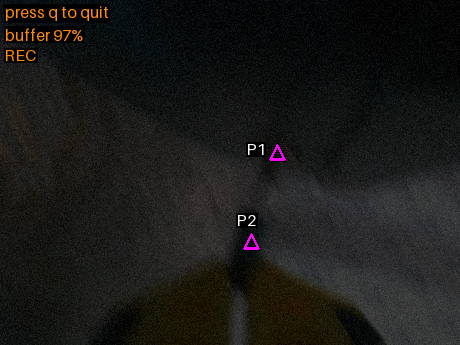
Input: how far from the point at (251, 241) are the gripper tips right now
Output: 1.5 cm
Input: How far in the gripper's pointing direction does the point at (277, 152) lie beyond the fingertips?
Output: 1.2 cm
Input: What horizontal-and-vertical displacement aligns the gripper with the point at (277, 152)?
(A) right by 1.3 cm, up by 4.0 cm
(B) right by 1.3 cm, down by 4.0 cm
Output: A
